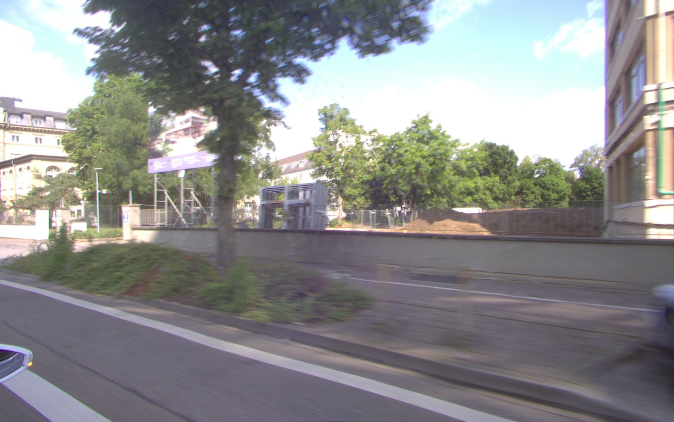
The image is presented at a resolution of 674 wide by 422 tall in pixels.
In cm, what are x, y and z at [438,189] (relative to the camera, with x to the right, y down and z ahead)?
(1154, -307, 3940)

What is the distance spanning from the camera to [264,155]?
113ft

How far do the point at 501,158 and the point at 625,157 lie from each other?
49.4 m

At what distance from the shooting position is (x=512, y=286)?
7278 millimetres

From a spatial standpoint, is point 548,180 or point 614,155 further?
point 548,180

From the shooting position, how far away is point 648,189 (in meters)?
13.3

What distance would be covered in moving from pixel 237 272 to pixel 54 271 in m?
5.91

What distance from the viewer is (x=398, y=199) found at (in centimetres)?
5050

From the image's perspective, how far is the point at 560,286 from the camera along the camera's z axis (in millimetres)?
7187

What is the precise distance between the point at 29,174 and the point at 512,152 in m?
73.6

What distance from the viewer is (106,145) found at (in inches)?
1223

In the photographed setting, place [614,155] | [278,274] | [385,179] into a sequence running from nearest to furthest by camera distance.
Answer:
[278,274]
[614,155]
[385,179]

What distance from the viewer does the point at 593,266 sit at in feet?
22.6

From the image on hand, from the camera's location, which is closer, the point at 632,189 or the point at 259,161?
the point at 632,189

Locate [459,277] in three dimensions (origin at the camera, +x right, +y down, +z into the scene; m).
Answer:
(2.91, 1.38, 8.19)

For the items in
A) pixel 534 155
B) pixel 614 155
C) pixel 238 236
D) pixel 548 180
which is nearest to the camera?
pixel 238 236

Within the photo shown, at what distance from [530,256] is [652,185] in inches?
393

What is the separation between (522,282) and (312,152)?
3575 cm

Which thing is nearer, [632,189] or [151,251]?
[151,251]

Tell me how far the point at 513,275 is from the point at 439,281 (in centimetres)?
161

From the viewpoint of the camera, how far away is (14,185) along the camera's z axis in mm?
41052

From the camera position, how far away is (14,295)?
6876 mm

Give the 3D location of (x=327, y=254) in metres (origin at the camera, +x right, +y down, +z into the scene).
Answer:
(-0.29, 1.07, 10.28)
